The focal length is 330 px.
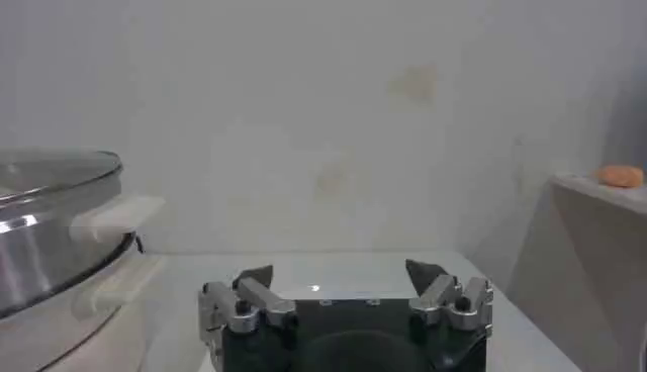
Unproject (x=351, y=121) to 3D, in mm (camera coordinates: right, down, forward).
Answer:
(37, -102, 488)

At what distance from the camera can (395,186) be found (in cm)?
50.9

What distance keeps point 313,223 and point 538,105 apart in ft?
1.332

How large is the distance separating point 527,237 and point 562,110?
8.52 inches

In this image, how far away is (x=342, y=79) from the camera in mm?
475

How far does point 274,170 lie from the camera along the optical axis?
0.501 metres

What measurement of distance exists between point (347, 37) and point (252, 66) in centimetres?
14.0

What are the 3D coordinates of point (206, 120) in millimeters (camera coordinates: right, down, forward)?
(-176, -103, 484)

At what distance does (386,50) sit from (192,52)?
10.84 inches

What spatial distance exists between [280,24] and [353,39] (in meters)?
0.103

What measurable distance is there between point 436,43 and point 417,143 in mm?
145

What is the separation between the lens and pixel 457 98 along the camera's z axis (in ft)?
1.648

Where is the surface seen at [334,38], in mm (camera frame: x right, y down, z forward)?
(11, -212, 458)

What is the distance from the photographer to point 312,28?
0.452m

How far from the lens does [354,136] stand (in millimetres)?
493

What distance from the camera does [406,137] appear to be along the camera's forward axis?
501 millimetres

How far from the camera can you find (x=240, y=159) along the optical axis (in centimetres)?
50.0

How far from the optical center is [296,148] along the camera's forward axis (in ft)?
1.610
